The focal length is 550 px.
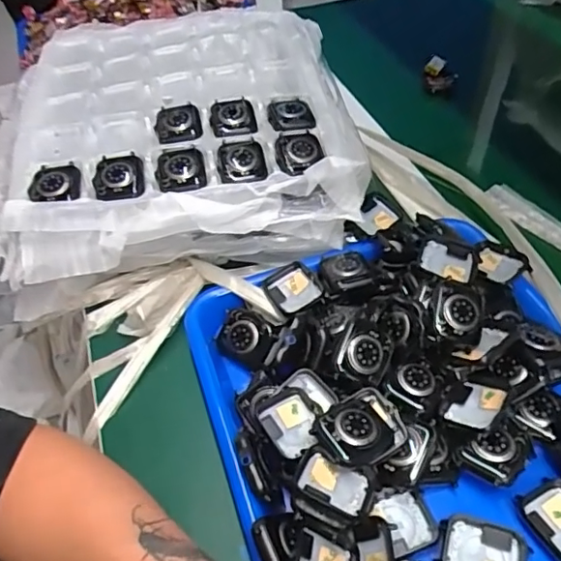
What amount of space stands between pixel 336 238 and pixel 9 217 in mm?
252

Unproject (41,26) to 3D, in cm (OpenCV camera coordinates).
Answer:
(-34.6, -36.7, 80.0)

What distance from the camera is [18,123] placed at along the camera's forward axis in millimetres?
535

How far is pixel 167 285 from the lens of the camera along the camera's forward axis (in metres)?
0.44

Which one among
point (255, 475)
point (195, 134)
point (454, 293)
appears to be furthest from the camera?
point (195, 134)

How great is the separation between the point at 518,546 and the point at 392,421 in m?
0.10

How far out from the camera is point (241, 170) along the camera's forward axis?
1.448ft

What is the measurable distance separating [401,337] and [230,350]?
0.412ft

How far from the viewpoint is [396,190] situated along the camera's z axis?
21.54 inches

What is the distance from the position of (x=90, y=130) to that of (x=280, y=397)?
29.4 cm

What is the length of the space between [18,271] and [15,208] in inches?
1.91

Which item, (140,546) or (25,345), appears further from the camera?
(25,345)

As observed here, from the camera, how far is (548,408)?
0.36 metres

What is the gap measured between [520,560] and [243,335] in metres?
0.22

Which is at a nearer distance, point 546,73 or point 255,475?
point 255,475

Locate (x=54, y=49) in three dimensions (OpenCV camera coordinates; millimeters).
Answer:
(-248, -253, 607)

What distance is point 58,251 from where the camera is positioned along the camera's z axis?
1.360ft

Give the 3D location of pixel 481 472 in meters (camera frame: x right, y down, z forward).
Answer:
(0.117, 0.112, 0.323)

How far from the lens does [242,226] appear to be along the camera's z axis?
1.399 ft

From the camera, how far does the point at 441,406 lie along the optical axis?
0.36 m

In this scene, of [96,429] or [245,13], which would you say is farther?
[245,13]

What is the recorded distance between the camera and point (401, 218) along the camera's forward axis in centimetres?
45.4

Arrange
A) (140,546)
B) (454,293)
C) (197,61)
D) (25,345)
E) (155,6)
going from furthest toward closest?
1. (25,345)
2. (155,6)
3. (197,61)
4. (454,293)
5. (140,546)
